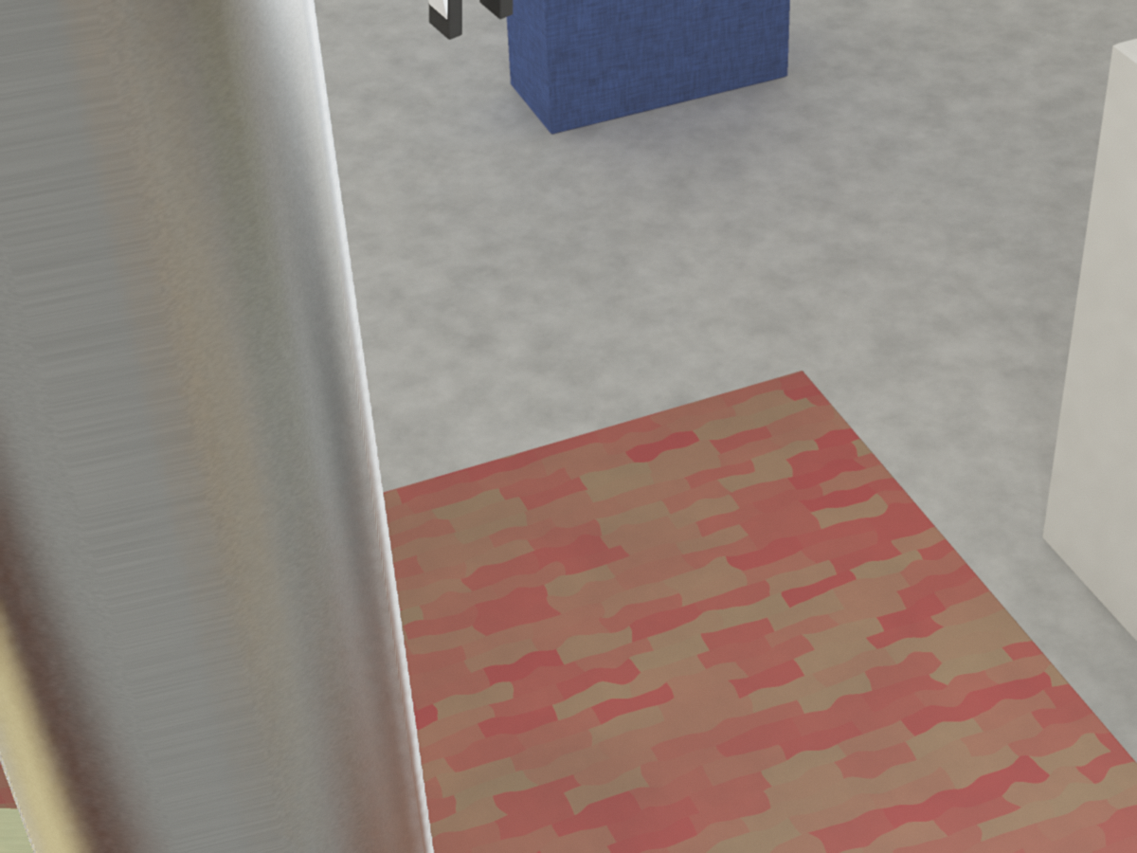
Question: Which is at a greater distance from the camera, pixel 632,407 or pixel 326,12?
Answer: That's pixel 326,12.

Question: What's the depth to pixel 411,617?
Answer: Somewhere near 1.15 metres.

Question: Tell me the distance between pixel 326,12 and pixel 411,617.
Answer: Straight line: 2.66 metres.

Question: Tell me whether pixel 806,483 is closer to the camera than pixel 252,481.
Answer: no

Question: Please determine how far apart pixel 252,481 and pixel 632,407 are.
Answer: Somewhere around 2.42 metres.

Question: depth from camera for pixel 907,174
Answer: It's about 3.17 metres away.

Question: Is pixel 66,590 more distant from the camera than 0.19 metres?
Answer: yes

